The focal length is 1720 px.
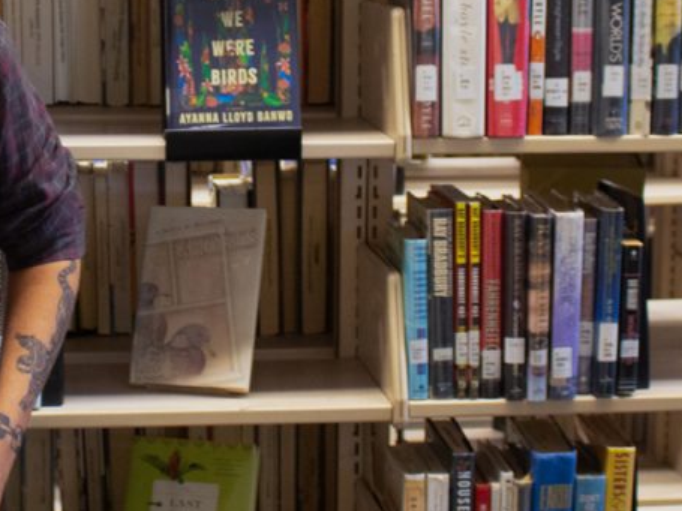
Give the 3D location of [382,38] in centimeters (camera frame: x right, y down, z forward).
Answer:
(6, -32, 256)

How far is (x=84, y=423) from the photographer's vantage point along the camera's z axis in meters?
2.49

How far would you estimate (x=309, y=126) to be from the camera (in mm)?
2669

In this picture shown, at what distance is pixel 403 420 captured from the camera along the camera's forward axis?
255cm

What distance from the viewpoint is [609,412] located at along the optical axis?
2.74m

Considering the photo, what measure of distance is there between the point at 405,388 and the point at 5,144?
2.90 feet

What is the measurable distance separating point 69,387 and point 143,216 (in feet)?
1.08

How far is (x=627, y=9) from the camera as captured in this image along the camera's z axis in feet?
8.44

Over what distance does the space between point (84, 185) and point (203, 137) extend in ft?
1.32

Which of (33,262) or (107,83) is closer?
(33,262)

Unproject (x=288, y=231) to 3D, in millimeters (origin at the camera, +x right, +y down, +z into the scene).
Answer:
(-86, -39, 2825)

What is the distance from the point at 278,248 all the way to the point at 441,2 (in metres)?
0.55

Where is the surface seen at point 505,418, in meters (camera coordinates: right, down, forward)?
(0.29, 0.28, 3.05)

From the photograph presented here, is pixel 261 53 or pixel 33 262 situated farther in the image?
pixel 261 53

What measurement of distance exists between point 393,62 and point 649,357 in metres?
0.67

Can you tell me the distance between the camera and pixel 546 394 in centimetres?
260

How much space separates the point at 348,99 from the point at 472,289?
0.40 m

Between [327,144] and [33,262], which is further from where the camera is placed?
[327,144]

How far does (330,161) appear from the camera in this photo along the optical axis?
113 inches

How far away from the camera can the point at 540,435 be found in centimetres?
278

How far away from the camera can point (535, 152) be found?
101 inches
